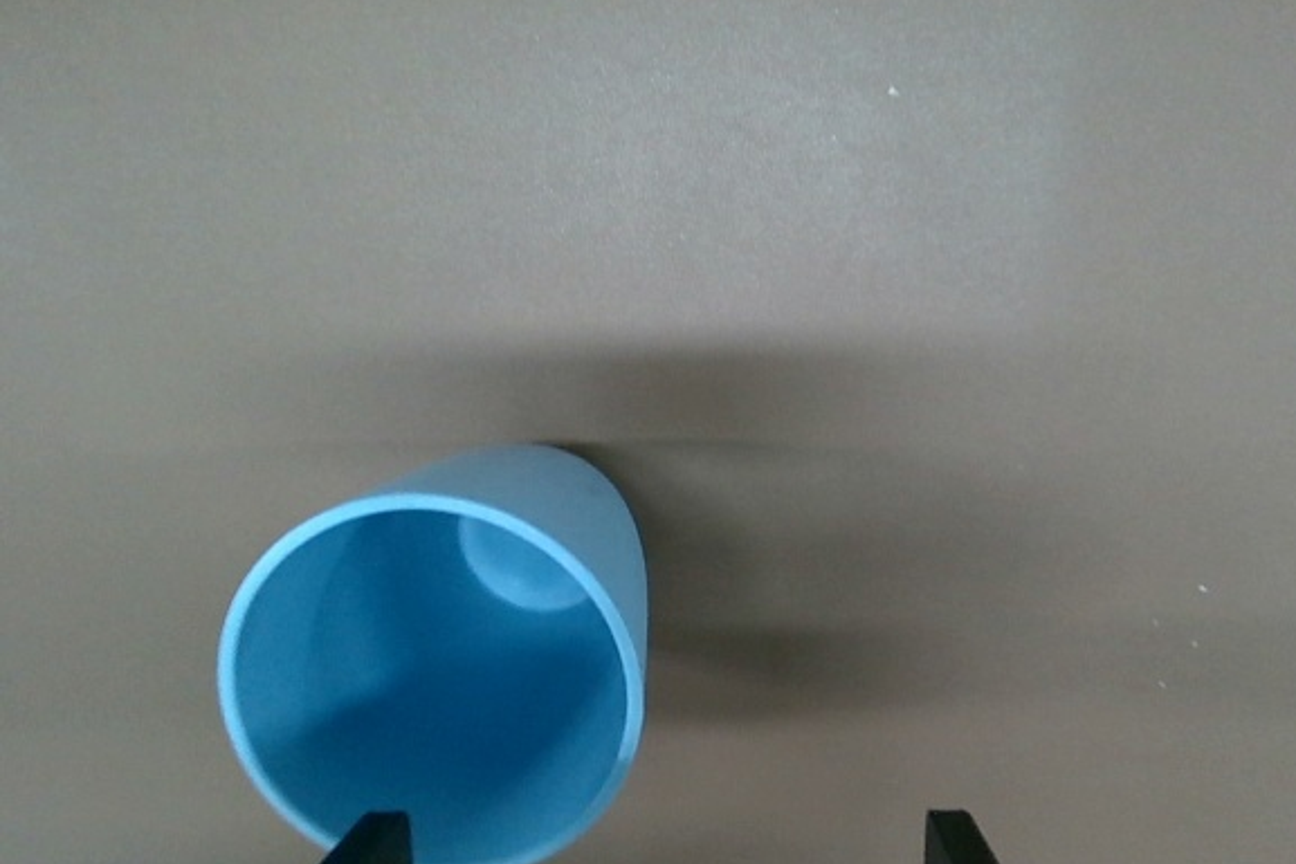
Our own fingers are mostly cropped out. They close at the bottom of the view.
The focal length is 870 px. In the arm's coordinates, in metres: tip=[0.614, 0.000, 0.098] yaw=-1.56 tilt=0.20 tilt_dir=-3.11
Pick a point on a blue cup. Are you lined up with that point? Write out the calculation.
Blue cup: pixel (432, 647)
Spot straight below the gripper: (689, 602)
Error right in the image ~ -0.070 m
Error up in the image ~ 0.001 m
Image right, in the arm's axes = (cos(yaw), sin(yaw)) = (cos(-1.56), sin(-1.56)) = (0.011, -1.000)
Image up, in the arm's axes = (-sin(yaw), cos(yaw)) = (1.000, 0.011)
Move = error right * image right + error up * image up = -0.070 * (0.011, -1.000) + 0.001 * (1.000, 0.011) = (0.000, 0.070) m
Target = tip + move = (0.614, 0.000) + (0.000, 0.070) = (0.614, 0.070) m
Length of the move = sqrt(0.000**2 + 0.070**2) = 0.070 m
Lined up (within 0.02 m)? 0.070 >= 0.02, so no
